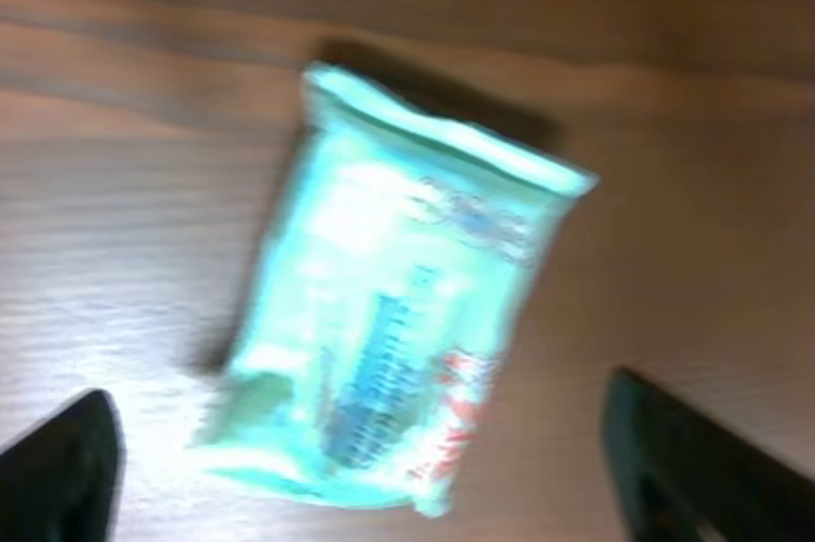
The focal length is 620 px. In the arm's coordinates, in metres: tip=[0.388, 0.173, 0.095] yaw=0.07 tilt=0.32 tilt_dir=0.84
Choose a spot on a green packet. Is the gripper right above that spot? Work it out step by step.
Green packet: at (424, 205)
Where the gripper would land: (270, 250)
Gap right in the picture: about 0.039 m
Gap up in the picture: about 0.019 m
Picture right, in the arm's axes = (cos(yaw), sin(yaw)) = (cos(0.07), sin(0.07)) = (0.998, 0.070)
Picture up, in the arm's axes = (-sin(yaw), cos(yaw)) = (-0.070, 0.998)
Move = gap right * picture right + gap up * picture up = 0.039 * (0.998, 0.070) + 0.019 * (-0.070, 0.998) = (0.038, 0.022) m
Target = tip + move = (0.388, 0.173) + (0.038, 0.022) = (0.426, 0.195) m
Length of the move = sqrt(0.038^2 + 0.022^2) = 0.044 m
Lined up (within 0.02 m)? 0.044 >= 0.02, so no
